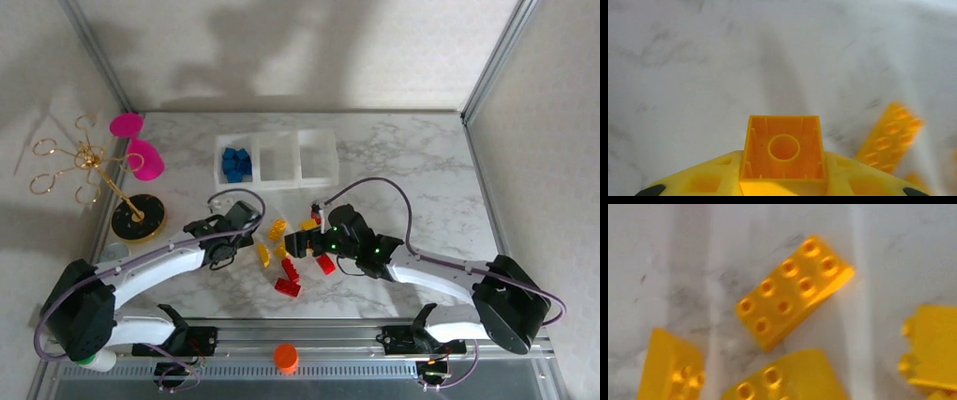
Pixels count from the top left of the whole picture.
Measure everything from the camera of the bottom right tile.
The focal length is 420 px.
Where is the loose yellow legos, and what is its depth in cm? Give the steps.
Pixel: (794, 290)
Opposite edges: (748, 330), (836, 252)
Span in the image = √((836 − 748)² + (330 − 252)²) = 118 px
Actual span ≈ 6.4 cm
Depth = focal length × actual span / span in the image = 420 × 6.4 / 118 = 22.8 cm
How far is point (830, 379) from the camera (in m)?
0.202
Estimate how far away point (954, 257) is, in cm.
20.1
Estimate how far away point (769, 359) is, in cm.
23.0
